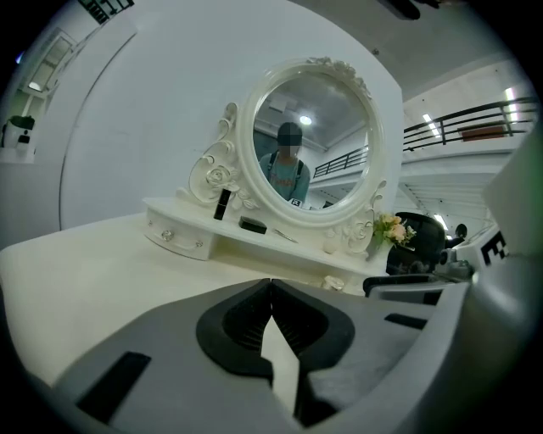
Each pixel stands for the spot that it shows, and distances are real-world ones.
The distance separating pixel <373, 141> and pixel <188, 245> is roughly 710 millimeters.
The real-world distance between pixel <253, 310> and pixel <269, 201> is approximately 299 millimeters.
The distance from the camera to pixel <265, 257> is 370 millimeters.
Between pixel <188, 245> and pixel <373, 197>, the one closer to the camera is pixel <188, 245>.
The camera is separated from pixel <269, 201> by 354 millimeters.
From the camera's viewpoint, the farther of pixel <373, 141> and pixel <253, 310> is pixel <373, 141>.
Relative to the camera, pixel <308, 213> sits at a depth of 376 millimeters.
